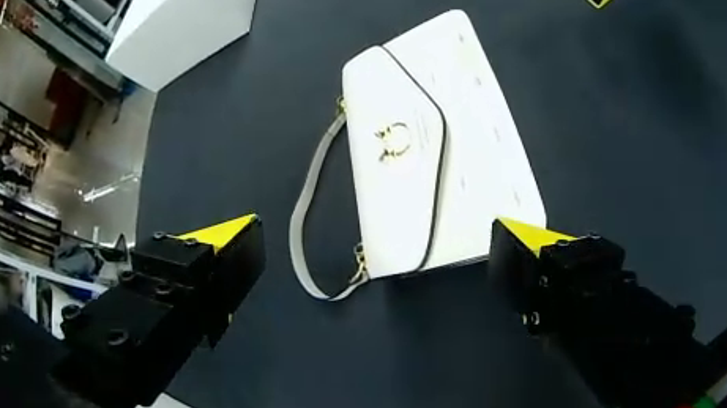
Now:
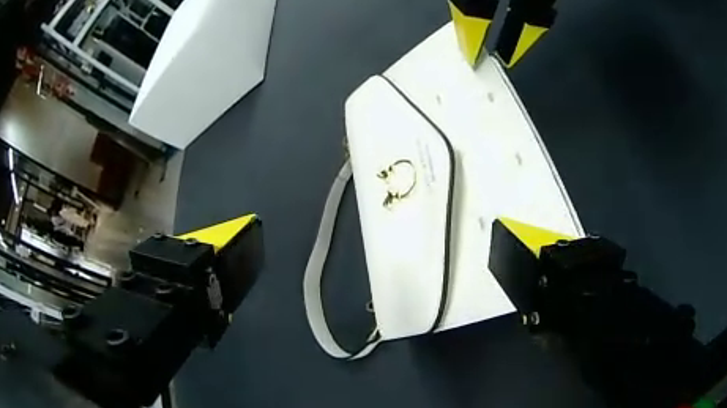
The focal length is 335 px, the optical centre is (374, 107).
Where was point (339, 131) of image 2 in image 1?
[335, 90]
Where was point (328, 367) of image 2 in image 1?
[307, 308]
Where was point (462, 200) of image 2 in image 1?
[448, 163]
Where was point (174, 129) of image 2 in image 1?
[147, 73]
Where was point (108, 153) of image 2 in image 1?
[63, 90]
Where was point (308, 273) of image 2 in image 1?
[293, 219]
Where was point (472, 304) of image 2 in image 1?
[449, 251]
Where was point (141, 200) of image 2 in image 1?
[91, 141]
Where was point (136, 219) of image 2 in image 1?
[86, 161]
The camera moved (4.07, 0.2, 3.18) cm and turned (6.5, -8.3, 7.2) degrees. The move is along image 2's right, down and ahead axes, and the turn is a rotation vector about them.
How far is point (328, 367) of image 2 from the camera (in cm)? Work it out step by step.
Same point in image 1: (307, 308)
Lens distortion: too large to triangulate
Depth ≈ 22.5 cm
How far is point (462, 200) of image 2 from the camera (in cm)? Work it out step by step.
Same point in image 1: (448, 163)
Lens distortion: small
Without the rotation = (448, 163) rotated by (-6.5, 8.3, -7.2) degrees = (513, 193)
Shift in x = 513 - 462 = 51 px
Pixels from centre = 513 - 374 = 139 px
Depth = (focal length · move right - pixels from centre · move ahead) / shift = (335 · 4.07 - 139 · 3.18) / 51 = (1363.45 - 442.02) / 51 = 921.43 / 51 = 18.1 cm
